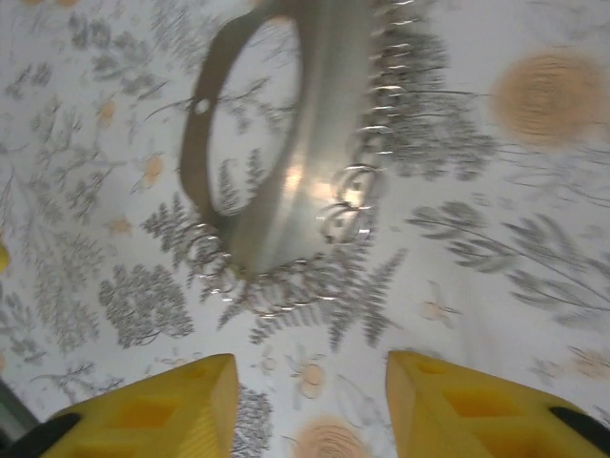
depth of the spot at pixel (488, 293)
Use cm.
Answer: 16.2
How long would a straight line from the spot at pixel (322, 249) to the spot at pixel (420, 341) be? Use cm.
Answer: 6.3
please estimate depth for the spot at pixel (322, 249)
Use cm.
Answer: 19.0
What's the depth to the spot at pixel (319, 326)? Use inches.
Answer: 7.4
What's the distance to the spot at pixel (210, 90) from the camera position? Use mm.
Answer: 219
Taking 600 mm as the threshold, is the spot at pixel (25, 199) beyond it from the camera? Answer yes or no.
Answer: no
